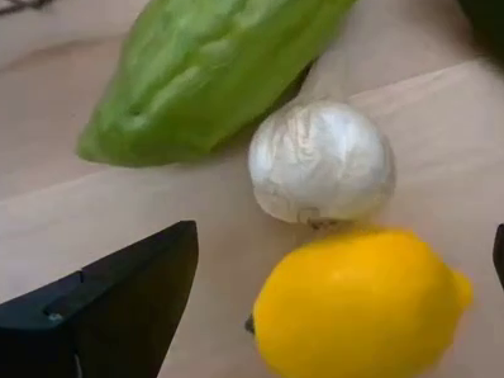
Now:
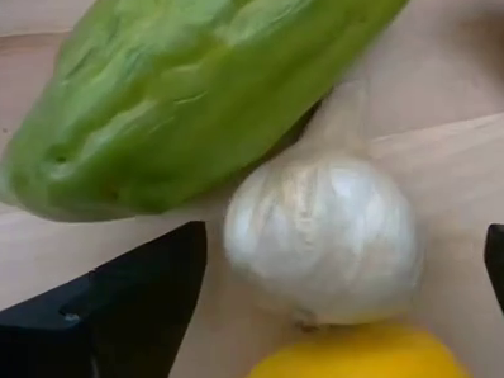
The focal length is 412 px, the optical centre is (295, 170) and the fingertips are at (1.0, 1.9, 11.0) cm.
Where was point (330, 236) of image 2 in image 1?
[323, 149]
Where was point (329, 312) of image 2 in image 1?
[327, 203]
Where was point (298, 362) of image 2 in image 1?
[308, 253]
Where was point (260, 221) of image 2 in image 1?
[273, 145]
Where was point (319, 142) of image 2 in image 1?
[312, 93]
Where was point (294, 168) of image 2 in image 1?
[294, 110]
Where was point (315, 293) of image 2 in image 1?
[316, 190]
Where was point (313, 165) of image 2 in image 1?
[308, 107]
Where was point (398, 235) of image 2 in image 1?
[371, 147]
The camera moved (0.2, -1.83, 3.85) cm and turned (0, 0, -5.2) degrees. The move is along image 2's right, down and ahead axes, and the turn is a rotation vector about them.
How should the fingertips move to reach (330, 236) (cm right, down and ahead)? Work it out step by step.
Same point in image 1: (323, 149)
Lens distortion: small
Corrected for the turn = (323, 149) rotated by (0, 0, 5.2) degrees = (325, 152)
Disparity in y = 152 - 236 = -84 px
Pixels from centre = 152 - 170 = -18 px
Depth = (focal length * move down - pixels from centre * move ahead) / disparity = (412 * (-1.83) - (-18) * 3.85) / (-84) = (-753.96 - (-69.3)) / (-84) = -684.66 / (-84) = 8.2 cm
Right of the camera = (x - centre x) * depth / focal length = (330 - 295) * 8.2 / 412 = 0.7 cm
Down from the camera = (y - centre y) * depth / focal length = (236 - 170) * 8.2 / 412 = 1.3 cm
Offset = (right, down, depth) - fingertips = (0.7, 1.3, 8.2) - (1.0, 1.9, 11.0) = (-0.3, -0.6, -2.8) cm
Is that point where the fingertips would close? maybe
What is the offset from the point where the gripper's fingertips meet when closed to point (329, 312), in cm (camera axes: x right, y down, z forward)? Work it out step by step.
Same point in image 1: (327, 203)
Lens distortion: small
Corrected for the turn = (327, 203) rotated by (0, 0, 5.2) degrees = (324, 206)
Disparity in y = 206 - 312 = -106 px
Pixels from centre = 206 - 170 = 36 px
Depth = (focal length * move down - pixels from centre * move ahead) / disparity = (412 * (-1.83) - 36 * 3.85) / (-106) = (-753.96 - 138.6) / (-106) = -892.56 / (-106) = 8.4 cm
Right of the camera = (x - centre x) * depth / focal length = (329 - 295) * 8.4 / 412 = 0.7 cm
Down from the camera = (y - centre y) * depth / focal length = (312 - 170) * 8.4 / 412 = 2.9 cm
Offset = (right, down, depth) - fingertips = (0.7, 2.9, 8.4) - (1.0, 1.9, 11.0) = (-0.3, 1.0, -2.6) cm
Is that point where the fingertips would close? maybe
